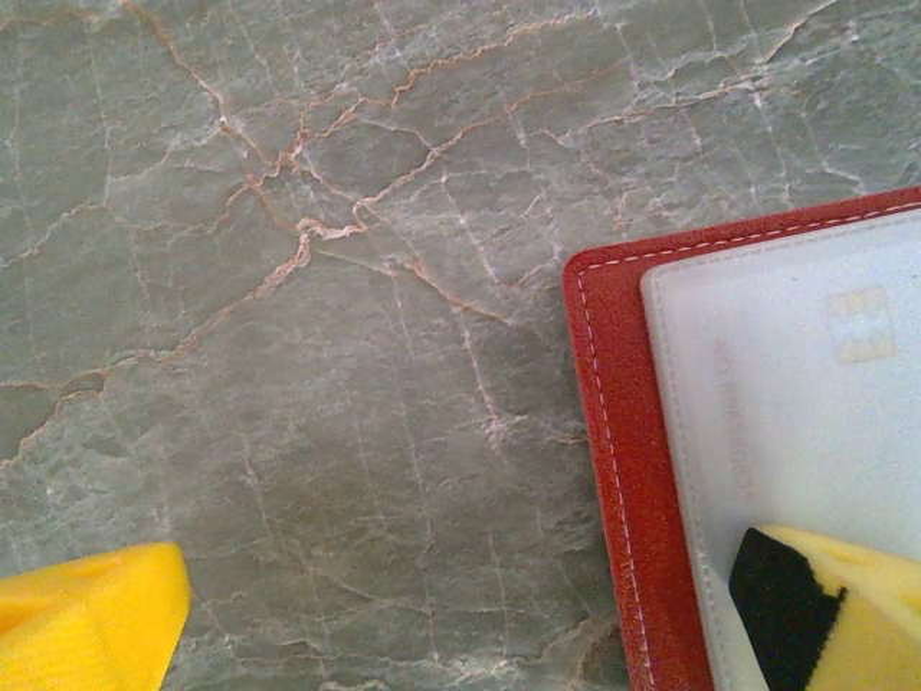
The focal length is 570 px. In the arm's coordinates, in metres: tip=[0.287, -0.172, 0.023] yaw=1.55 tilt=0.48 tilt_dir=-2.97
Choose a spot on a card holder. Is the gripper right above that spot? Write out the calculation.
Card holder: pixel (612, 434)
Going straight down, the gripper lands at: (469, 530)
Offset right in the image ≈ 0.026 m
Offset up in the image ≈ 0.019 m
Image right, in the arm's axes = (cos(yaw), sin(yaw)) = (cos(1.55), sin(1.55)) = (0.021, 1.000)
Image up, in the arm's axes = (-sin(yaw), cos(yaw)) = (-1.000, 0.021)
Move = offset right * image right + offset up * image up = 0.026 * (0.021, 1.000) + 0.019 * (-1.000, 0.021) = (-0.018, 0.026) m
Goal = tip + move = (0.287, -0.172) + (-0.018, 0.026) = (0.269, -0.146) m
Length of the move = sqrt((-0.018)^2 + 0.026^2) = 0.032 m
Lined up (within 0.02 m)? 0.032 >= 0.02, so no
